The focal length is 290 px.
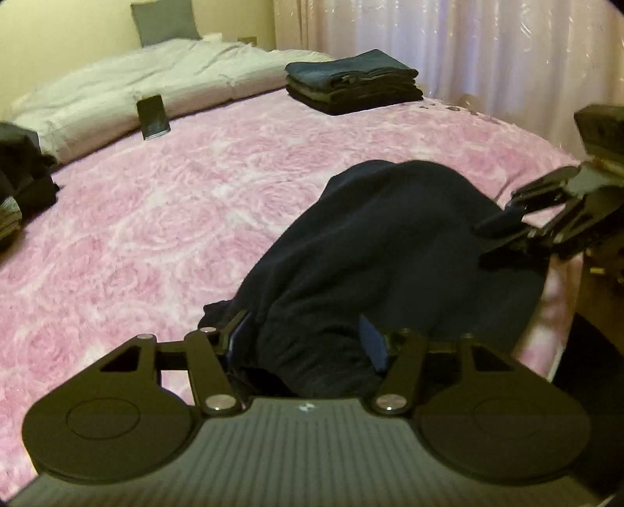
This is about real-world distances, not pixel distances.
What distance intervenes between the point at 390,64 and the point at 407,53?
0.725 meters

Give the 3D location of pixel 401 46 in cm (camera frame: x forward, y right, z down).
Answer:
(113.3, 46.6, -102.3)

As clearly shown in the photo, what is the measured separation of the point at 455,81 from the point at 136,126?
127.3 cm

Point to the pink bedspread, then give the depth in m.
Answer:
(156, 234), 0.301 m

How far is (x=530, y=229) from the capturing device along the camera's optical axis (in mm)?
185

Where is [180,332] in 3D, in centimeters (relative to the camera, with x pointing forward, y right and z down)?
(19.8, -9.7, 6.2)

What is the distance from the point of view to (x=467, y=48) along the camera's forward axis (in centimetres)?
88.4

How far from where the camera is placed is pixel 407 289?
171 mm

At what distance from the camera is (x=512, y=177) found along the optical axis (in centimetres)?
36.8

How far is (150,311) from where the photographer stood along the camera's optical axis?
0.216 metres

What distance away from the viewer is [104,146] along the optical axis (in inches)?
23.42

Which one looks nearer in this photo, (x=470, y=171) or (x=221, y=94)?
(x=470, y=171)

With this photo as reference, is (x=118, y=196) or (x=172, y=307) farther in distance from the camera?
(x=118, y=196)

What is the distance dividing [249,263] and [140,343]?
0.183 meters

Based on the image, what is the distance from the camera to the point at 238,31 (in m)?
1.552

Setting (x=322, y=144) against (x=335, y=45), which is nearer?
(x=322, y=144)

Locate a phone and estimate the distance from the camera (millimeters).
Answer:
(153, 116), 607 millimeters

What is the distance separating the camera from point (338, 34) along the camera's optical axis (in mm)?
1347

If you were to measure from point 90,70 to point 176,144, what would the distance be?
102.6 cm

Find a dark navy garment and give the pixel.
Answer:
(390,242)
